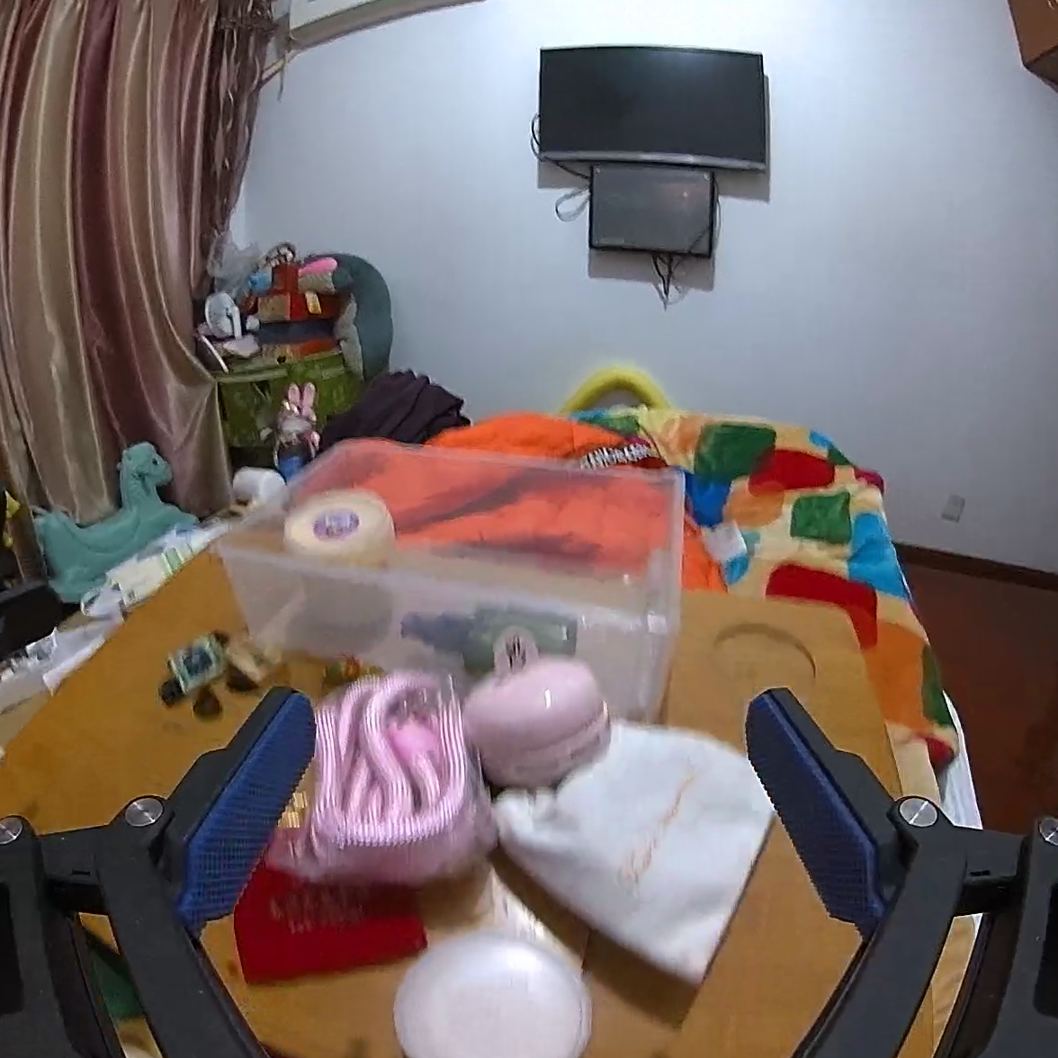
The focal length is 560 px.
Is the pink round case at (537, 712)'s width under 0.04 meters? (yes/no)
No
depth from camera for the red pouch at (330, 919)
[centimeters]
Somewhere near 16.9 centimeters.
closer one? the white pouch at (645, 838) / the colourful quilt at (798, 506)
The white pouch is the nearer one.
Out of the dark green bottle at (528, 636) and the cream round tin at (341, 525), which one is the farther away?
The cream round tin sits farther back.
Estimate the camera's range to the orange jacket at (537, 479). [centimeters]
About 38.3 centimeters.
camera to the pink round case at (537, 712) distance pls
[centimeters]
Depth: 21.0 centimeters.
